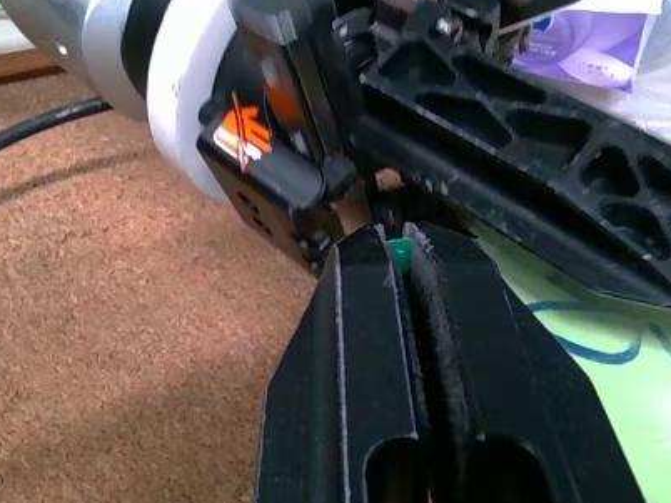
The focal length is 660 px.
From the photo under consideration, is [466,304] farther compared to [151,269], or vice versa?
[151,269]

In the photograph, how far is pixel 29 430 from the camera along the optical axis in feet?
0.573

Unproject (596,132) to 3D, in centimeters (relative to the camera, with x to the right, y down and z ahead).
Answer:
(4.1, -1.9, 10.4)

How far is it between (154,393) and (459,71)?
0.422ft

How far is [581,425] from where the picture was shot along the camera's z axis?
0.062 metres

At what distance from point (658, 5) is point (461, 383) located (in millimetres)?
346

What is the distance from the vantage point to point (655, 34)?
0.421 meters

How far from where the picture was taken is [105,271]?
21.7 cm

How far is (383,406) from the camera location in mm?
62

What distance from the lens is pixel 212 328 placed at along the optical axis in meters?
0.211

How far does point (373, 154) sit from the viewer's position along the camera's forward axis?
119 mm

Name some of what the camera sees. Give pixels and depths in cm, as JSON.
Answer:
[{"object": "tiny green-headed pushpin", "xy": [396, 254], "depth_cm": 8.7}]

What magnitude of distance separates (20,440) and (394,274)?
13.8cm

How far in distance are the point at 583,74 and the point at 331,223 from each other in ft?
0.973

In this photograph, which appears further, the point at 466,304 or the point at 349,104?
the point at 349,104

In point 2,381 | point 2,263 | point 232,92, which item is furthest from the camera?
point 2,263

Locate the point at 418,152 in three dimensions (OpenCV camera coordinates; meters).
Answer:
(0.014, -0.017, 0.114)

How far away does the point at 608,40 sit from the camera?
35.2 centimetres
